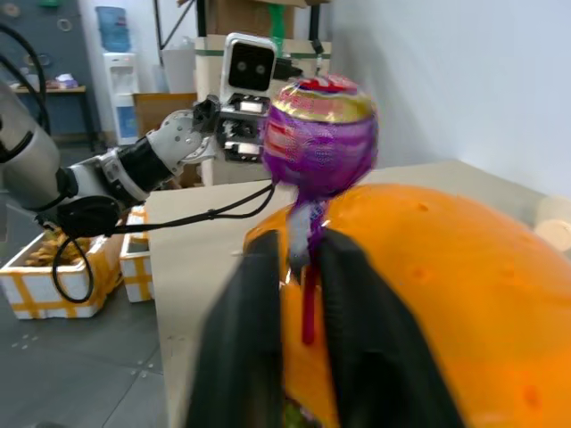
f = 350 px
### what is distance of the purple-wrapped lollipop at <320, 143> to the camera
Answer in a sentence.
The purple-wrapped lollipop at <320, 143> has a depth from the camera of 81 millimetres.

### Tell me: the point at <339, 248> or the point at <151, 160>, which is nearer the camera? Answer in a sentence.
For the point at <339, 248> versus the point at <151, 160>, closer to the camera is the point at <339, 248>.

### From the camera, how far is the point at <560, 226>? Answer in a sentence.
Seen from the camera, the point at <560, 226> lies at a depth of 550 millimetres.

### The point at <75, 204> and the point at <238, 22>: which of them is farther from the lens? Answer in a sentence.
From the camera's viewpoint, the farther of the point at <75, 204> and the point at <238, 22> is the point at <238, 22>.

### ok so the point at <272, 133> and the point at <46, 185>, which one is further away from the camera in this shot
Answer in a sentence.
Between the point at <46, 185> and the point at <272, 133>, the one that lies farther from the camera is the point at <46, 185>.

